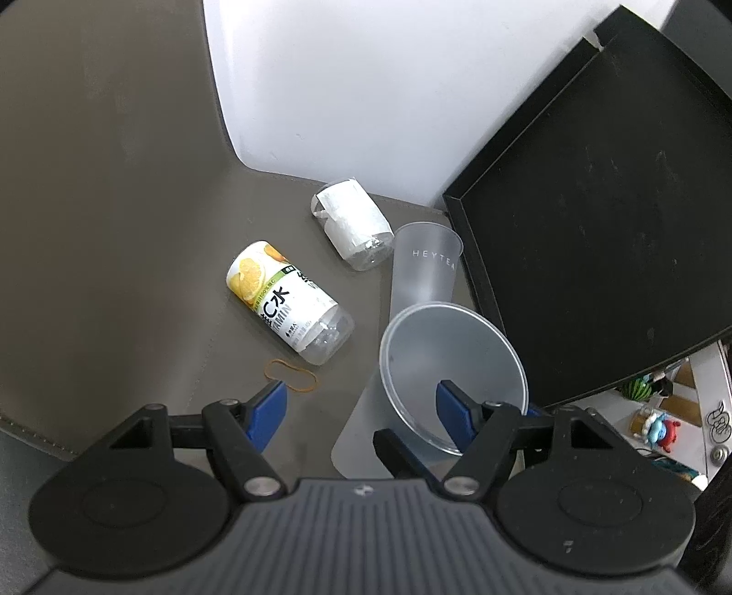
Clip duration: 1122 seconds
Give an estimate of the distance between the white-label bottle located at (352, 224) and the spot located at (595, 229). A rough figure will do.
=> 282 millimeters.
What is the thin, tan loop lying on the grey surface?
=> It is a rubber band.
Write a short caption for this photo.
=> Gripper beside cups and bottles
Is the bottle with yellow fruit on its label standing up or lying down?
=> Lying on its side
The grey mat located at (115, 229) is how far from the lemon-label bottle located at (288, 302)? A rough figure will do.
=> 167 millimeters.
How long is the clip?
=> 1122 seconds
